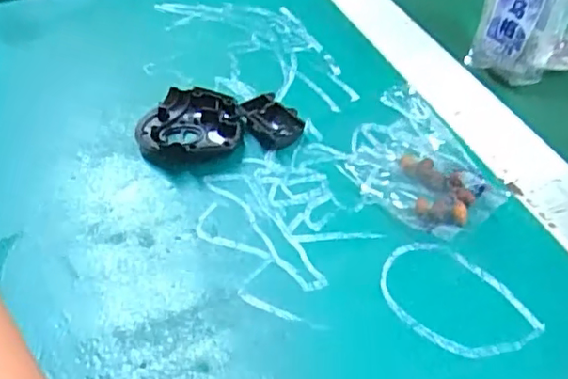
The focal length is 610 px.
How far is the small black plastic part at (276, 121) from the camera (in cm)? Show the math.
Endpoints: (248, 100), (292, 144)
True size ~ 3.7 cm
Size in pixels = sqrt((292 - 248)**2 + (144 - 100)**2) = 62 px
Distance from the camera = focal length * true size / size in pixels = 610 * 3.7 / 62 = 36.4 cm
